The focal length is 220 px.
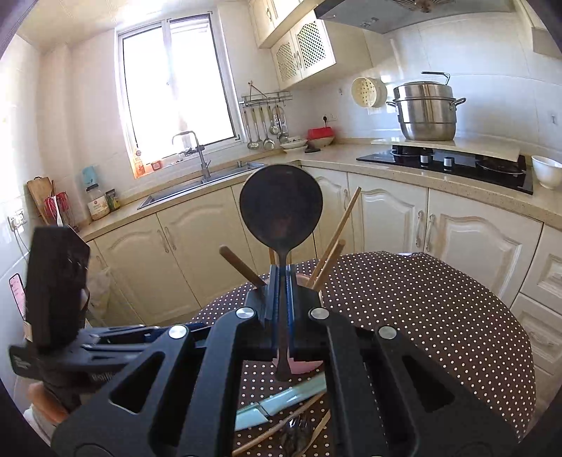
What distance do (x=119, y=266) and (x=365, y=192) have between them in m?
1.327

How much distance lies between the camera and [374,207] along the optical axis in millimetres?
833

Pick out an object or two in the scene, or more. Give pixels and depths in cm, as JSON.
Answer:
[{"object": "dark spoon", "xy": [281, 207], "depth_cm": 11.5}]

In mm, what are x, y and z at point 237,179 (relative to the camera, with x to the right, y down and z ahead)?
(-242, -199, 1131)

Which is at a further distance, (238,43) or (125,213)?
(238,43)

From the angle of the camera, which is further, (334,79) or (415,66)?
(334,79)

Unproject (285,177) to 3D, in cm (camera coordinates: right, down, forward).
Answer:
(0.2, -2.1, 11.4)

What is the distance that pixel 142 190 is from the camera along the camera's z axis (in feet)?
4.575

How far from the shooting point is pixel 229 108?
1600 millimetres

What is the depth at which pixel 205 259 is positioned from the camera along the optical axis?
1.164 m

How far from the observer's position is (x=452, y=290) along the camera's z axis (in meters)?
0.262

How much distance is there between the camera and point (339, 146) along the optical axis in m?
1.511

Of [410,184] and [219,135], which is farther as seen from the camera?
[219,135]

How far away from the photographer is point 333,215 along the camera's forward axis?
1151 millimetres

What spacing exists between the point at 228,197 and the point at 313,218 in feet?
3.509

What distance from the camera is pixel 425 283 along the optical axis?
0.301 m

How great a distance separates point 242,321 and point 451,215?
2.236ft

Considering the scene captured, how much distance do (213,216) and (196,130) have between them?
87.3 centimetres
